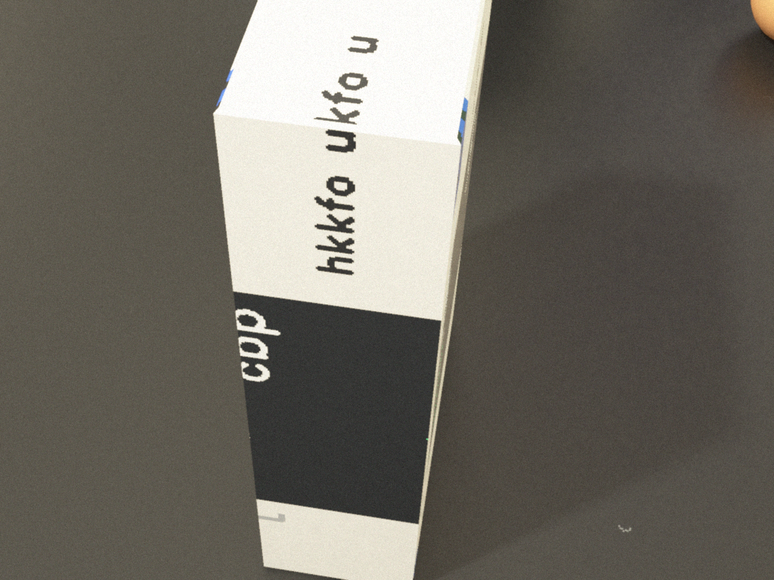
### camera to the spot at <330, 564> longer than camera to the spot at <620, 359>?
no

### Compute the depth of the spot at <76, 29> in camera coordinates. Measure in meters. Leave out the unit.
0.452

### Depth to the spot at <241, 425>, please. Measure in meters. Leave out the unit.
0.331

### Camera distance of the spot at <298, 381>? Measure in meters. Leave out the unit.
0.233

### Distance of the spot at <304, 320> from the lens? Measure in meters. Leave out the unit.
0.217

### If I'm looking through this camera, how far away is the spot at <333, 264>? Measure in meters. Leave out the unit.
0.203

